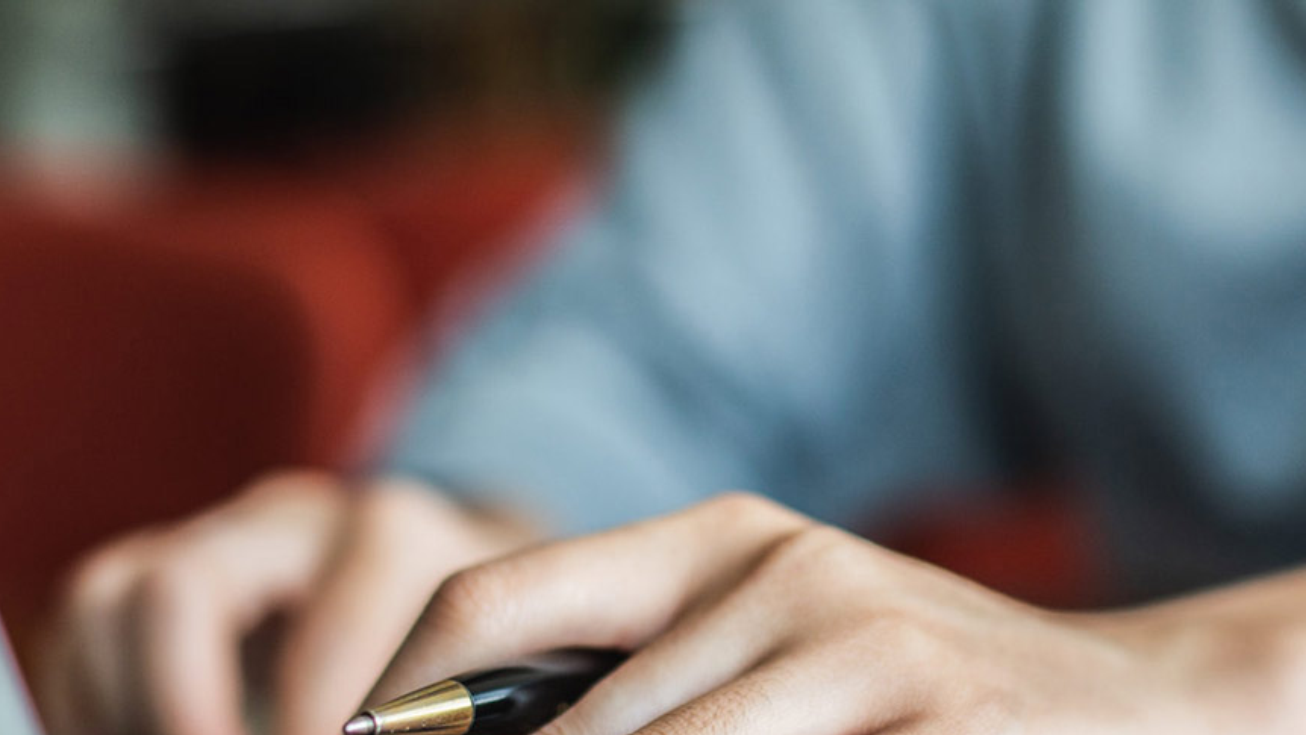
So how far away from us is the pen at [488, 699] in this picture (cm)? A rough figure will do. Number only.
39

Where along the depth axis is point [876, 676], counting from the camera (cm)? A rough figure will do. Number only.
38

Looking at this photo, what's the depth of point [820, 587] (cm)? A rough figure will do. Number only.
39

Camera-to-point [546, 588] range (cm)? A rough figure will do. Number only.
40

